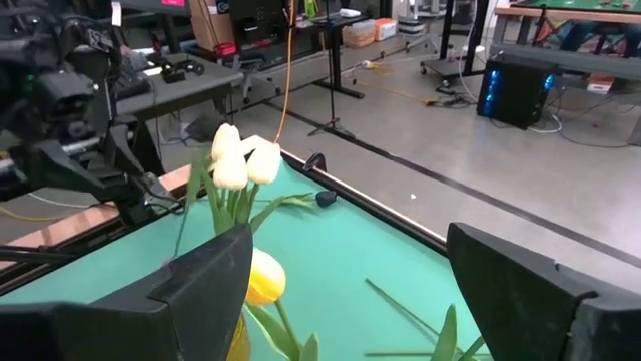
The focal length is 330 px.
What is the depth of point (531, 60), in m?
2.665
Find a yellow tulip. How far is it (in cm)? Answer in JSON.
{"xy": [267, 280], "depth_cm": 20.9}
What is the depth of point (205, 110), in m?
3.197
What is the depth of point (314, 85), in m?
3.834
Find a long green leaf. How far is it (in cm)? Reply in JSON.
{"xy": [278, 339], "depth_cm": 24.2}
